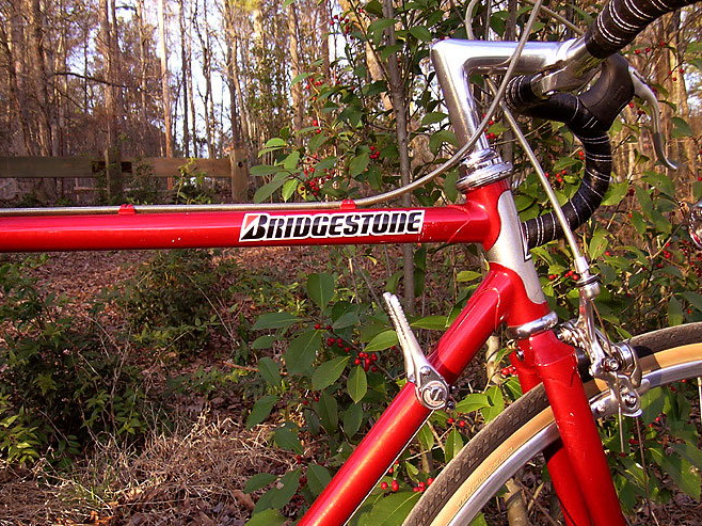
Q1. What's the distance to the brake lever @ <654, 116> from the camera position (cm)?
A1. 53.4 centimeters

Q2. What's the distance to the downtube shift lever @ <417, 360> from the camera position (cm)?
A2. 50.6 centimeters

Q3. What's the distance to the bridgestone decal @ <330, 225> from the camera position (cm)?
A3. 52.1 centimeters

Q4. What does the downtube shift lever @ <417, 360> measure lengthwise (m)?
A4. 0.086 meters

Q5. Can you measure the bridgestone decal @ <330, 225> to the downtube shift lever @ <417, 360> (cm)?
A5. 11.0 centimeters

